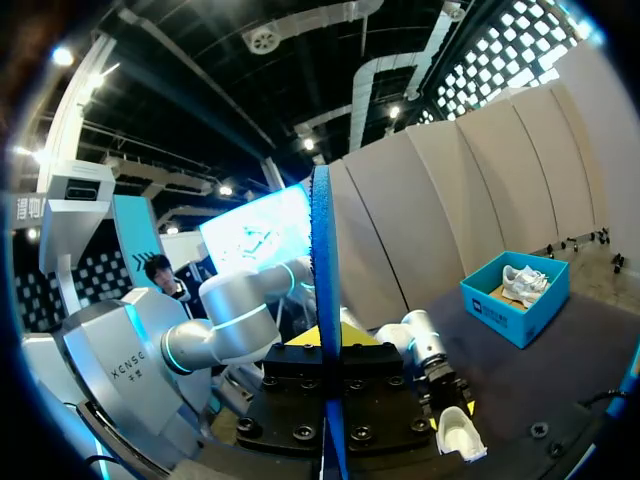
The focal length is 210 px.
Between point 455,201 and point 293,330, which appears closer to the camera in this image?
point 455,201

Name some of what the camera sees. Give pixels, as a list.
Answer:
- insole (325, 300)
- shoe (460, 431)

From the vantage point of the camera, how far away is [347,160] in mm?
1898

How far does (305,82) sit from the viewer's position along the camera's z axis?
3530mm

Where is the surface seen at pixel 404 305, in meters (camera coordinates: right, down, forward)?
(0.721, 0.613, 2.027)

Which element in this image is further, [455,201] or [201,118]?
[201,118]

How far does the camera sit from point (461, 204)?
1756 millimetres

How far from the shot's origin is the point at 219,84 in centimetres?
261.4

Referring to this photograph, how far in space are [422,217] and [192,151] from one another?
5025 mm

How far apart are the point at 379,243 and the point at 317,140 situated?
4.849 meters

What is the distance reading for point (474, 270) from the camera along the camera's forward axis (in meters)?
1.783

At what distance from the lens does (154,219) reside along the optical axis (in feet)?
6.438

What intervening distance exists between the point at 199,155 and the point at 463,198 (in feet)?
17.787

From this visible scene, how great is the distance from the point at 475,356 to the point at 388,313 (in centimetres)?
164.8

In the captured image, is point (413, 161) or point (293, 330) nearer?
point (413, 161)

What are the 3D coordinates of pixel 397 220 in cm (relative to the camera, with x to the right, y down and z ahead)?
(58.4, -23.7, 188.2)

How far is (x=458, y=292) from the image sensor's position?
901 millimetres

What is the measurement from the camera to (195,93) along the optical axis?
8.110ft
